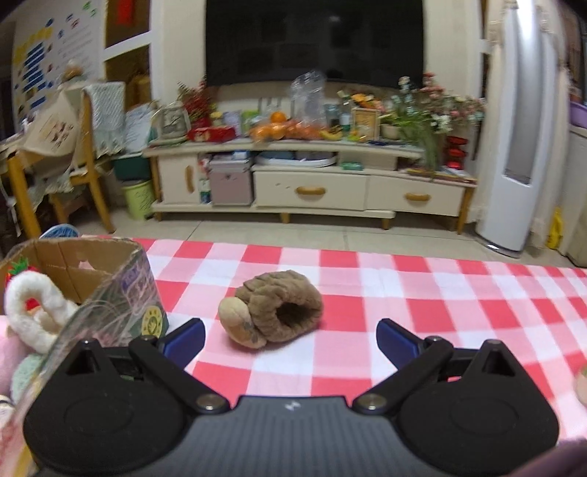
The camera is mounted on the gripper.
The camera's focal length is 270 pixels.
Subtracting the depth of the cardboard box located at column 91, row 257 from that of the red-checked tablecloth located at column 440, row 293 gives 3.0 inches.
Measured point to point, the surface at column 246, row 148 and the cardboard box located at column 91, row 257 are 41.0 inches apart.
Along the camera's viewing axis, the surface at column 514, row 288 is 12.0 inches out.
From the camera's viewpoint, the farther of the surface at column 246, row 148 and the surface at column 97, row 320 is the surface at column 246, row 148.
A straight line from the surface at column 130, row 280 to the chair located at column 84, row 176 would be 56.7 inches long.
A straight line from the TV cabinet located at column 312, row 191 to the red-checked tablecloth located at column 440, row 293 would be 38.4 inches long.
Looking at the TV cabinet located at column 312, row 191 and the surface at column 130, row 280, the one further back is the TV cabinet located at column 312, row 191.
